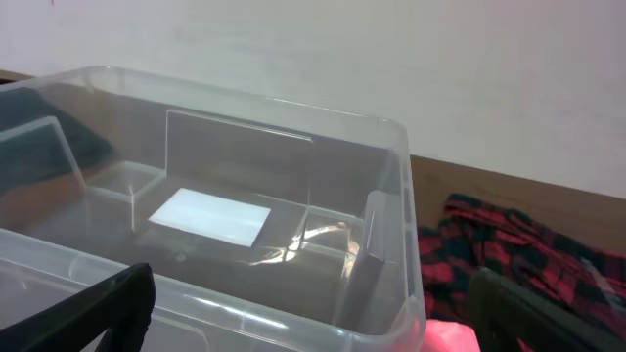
For the next grasp on the container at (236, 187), shift left or shift right? Left, no doubt.
What lateral correction lines the TCP up with the plaid cloth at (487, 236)? (in cm) Round it. It comes to 19 centimetres right.
How far back from the lens is the plaid cloth? (in cm) Round it. Estimated at 34 centimetres.
